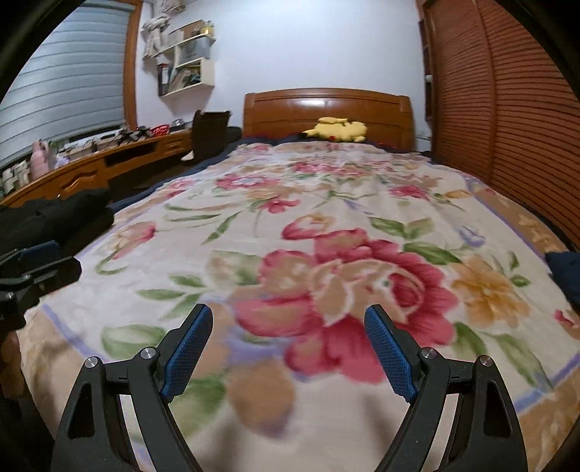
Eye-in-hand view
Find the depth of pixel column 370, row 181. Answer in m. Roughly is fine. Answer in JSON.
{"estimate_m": 0.68}
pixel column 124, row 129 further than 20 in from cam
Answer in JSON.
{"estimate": true}
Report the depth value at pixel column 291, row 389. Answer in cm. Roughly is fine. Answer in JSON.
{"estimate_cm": 15}
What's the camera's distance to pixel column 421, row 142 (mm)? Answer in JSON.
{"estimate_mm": 1559}
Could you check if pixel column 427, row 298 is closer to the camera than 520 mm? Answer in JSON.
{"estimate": true}
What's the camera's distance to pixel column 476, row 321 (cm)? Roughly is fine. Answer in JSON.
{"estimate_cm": 19}
